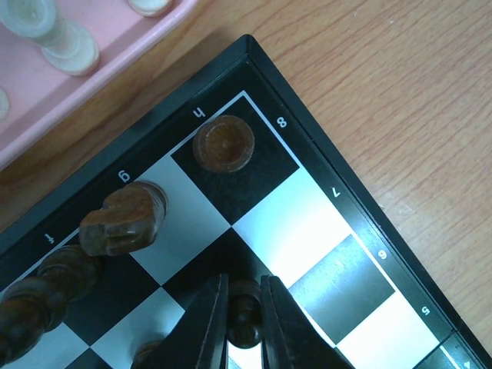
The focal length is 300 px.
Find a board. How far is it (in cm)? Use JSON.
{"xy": [300, 231], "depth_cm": 10.8}
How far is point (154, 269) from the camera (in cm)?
10.1
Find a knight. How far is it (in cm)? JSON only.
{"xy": [123, 219], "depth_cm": 6.4}
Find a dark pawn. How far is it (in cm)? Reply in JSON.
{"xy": [244, 319], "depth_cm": 8.8}
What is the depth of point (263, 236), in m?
0.106
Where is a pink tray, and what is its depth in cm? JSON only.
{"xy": [92, 84], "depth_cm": 9.4}
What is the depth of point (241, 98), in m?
0.100
